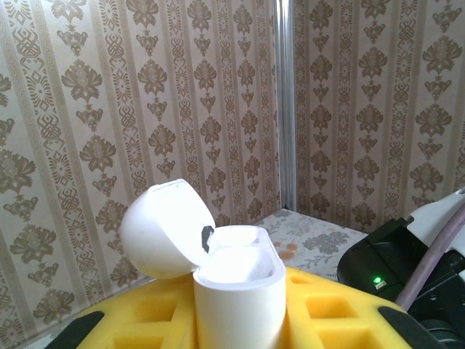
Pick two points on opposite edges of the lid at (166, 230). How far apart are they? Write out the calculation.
Real size ≈ 2.0 cm
Edge pixels: (142, 194), (193, 270)
Size in pixels = √((193 - 142)² + (270 - 194)²) = 92 px
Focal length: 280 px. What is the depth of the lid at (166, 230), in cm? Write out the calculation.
Distance = focal length · real size / size in pixels = 280 · 2.0 / 92 = 6.1 cm
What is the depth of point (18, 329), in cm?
50.8
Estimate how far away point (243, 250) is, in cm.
7.8
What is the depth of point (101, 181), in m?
0.567
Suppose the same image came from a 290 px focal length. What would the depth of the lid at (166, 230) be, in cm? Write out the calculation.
Distance = focal length · real size / size in pixels = 290 · 2.0 / 92 = 6.3 cm
